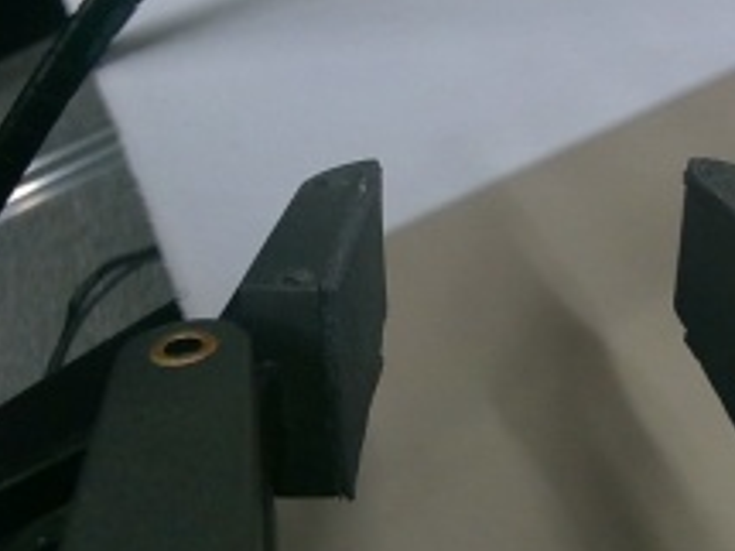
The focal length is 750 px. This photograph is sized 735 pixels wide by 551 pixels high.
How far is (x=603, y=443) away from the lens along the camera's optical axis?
128 mm

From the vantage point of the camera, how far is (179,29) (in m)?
0.21

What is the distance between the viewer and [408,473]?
5.27 inches

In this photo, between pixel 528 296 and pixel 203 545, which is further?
pixel 528 296

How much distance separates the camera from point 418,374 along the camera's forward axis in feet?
0.47

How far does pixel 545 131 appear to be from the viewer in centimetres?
16.5

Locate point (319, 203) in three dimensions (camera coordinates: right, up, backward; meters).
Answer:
(-0.006, 0.009, -0.099)

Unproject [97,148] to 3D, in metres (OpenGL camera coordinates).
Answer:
(-0.397, 0.191, -1.172)

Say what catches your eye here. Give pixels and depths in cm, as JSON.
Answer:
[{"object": "beige cloth", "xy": [579, 426], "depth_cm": 13.1}]

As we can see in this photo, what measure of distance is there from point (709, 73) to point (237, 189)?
113mm

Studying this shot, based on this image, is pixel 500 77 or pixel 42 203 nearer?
pixel 500 77

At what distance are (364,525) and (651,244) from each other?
0.08m

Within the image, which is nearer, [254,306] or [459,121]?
[254,306]

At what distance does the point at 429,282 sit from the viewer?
0.15m

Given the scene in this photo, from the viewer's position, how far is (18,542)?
69 mm

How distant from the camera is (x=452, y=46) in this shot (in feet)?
0.61

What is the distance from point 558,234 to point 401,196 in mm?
36

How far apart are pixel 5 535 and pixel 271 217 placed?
0.11m
